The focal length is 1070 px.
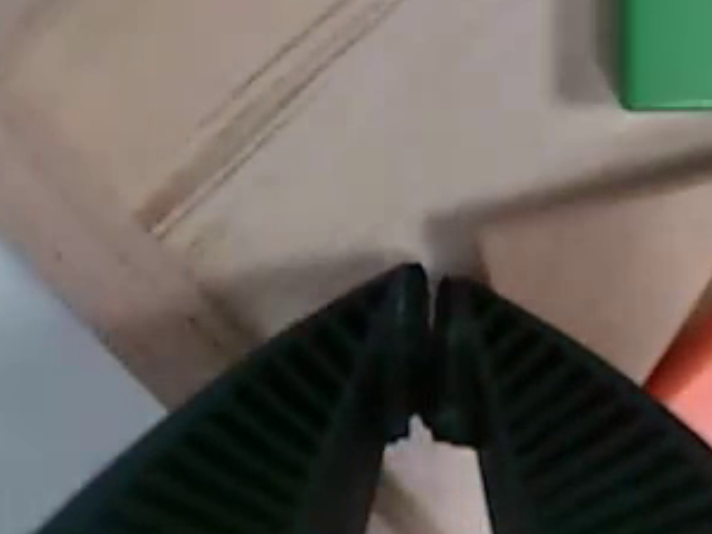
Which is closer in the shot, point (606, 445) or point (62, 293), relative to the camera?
point (606, 445)

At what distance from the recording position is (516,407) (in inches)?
4.12

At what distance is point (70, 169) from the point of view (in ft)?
0.44

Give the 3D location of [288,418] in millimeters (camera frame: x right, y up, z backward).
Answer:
(-6, -14, -104)

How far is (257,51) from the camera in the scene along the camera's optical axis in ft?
0.42

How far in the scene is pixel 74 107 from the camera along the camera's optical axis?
0.13m

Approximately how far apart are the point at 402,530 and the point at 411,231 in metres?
0.04

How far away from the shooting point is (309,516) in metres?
0.10

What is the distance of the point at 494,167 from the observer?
12.8cm

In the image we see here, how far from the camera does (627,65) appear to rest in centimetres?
11.8

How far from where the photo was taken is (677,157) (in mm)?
126

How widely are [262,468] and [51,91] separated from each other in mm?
58

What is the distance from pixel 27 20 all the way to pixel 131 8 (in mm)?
12

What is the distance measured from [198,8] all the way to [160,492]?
0.06 metres

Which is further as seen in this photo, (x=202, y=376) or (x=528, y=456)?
(x=202, y=376)

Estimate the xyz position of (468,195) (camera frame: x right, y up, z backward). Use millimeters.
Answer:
(14, 9, -130)

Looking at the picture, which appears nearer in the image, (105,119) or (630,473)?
(630,473)

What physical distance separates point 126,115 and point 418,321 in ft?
0.14

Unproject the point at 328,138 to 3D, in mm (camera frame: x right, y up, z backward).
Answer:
(-3, 15, -130)

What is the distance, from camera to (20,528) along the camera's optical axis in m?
0.14
